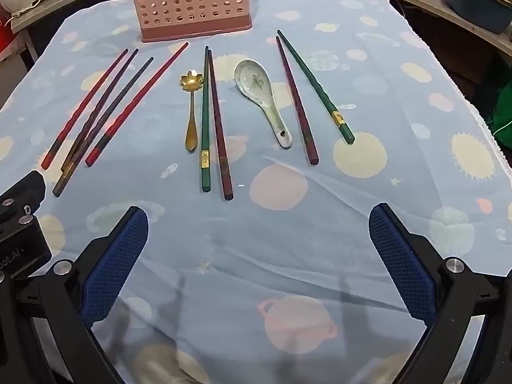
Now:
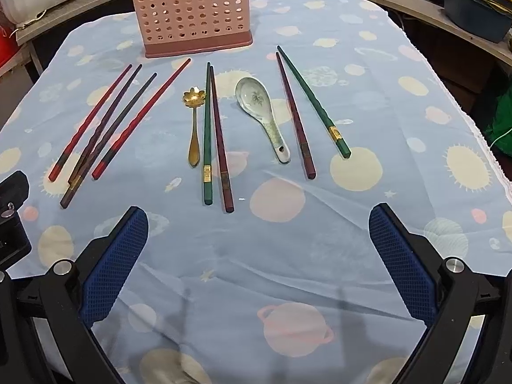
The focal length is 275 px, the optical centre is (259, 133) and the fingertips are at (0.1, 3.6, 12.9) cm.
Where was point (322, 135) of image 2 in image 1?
[325, 120]
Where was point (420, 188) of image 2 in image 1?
[426, 176]
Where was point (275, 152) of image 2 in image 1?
[276, 137]
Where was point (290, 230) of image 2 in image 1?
[291, 218]
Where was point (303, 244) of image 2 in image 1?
[305, 233]
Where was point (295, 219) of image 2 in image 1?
[297, 207]
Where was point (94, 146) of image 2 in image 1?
[88, 133]
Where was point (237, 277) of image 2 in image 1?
[235, 268]
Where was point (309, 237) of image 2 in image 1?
[310, 225]
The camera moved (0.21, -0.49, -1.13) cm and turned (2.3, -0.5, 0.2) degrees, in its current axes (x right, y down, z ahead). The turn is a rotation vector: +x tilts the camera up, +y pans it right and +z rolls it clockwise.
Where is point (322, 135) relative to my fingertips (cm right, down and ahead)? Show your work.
Same point in image 1: (325, 120)
Lens distortion: small
Corrected for the turn = (325, 120) rotated by (-2.3, 0.5, -0.2) degrees = (327, 131)
Disparity in x = 327 - 322 = 5 px, too small to triangulate
Depth by eye ≈ 28.6 cm
Right of the camera = (x - centre x) · depth / focal length = (322 - 259) · 28.6 / 275 = 6.6 cm
Down from the camera = (y - centre y) · depth / focal length = (135 - 133) · 28.6 / 275 = 0.2 cm
From the fingertips = (right, down, depth) - fingertips = (6.6, 0.2, 28.6) - (0.1, 3.6, 12.9) = (6.5, -3.4, 15.7) cm
If I closed now, would that point be between the fingertips? no
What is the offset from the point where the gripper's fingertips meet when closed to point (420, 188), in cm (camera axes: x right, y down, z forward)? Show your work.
Same point in image 1: (426, 176)
Lens distortion: too large to triangulate
Depth by eye ≈ 22.3 cm
Right of the camera ≈ 15.1 cm
Down from the camera ≈ 5.2 cm
From the fingertips = (right, down, depth) - fingertips = (15.1, 5.2, 22.3) - (0.1, 3.6, 12.9) = (15.0, 1.6, 9.4) cm
If I closed now, would that point be between the fingertips? no
